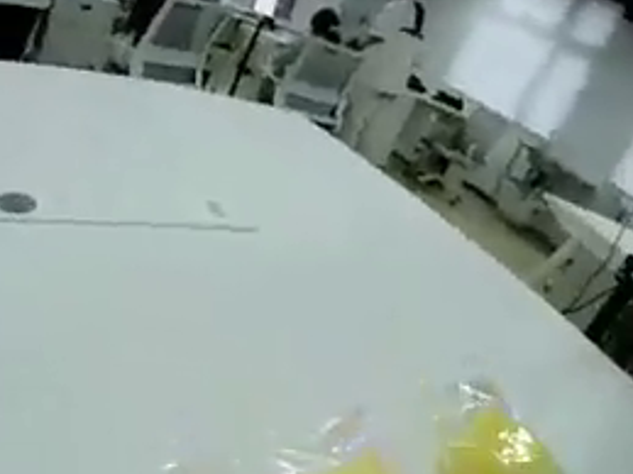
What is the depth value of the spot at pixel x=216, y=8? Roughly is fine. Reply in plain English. The range from the camera to the spot at pixel x=216, y=8 is 8 feet.
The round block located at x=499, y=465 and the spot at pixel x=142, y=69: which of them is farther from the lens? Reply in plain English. Looking at the round block located at x=499, y=465 and the spot at pixel x=142, y=69, the one further back is the spot at pixel x=142, y=69.
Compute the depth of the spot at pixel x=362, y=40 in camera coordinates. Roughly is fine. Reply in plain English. The spot at pixel x=362, y=40 has a depth from the camera of 11 feet.
